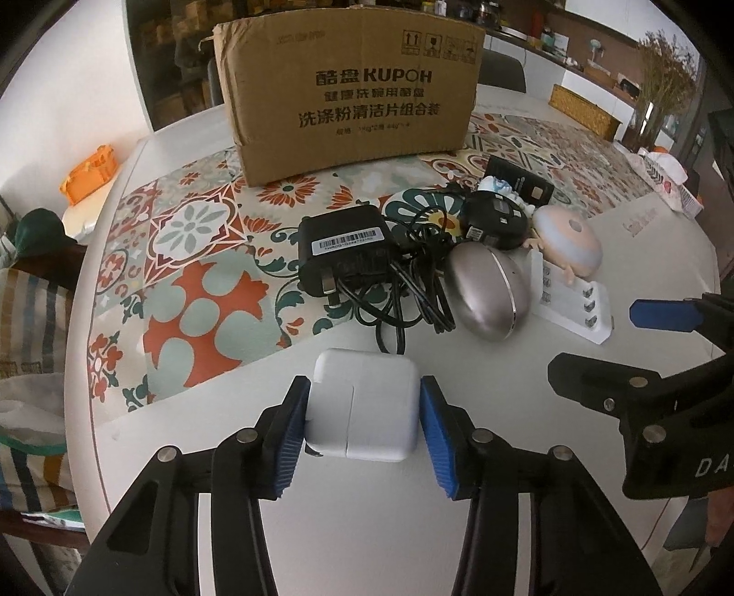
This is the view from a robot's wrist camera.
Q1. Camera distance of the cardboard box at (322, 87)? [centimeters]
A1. 16

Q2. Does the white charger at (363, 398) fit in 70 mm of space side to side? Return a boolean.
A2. true

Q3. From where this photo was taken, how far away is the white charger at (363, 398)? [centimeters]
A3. 10

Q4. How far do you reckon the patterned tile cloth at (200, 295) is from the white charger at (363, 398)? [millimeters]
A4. 127

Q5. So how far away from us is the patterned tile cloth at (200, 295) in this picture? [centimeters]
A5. 16

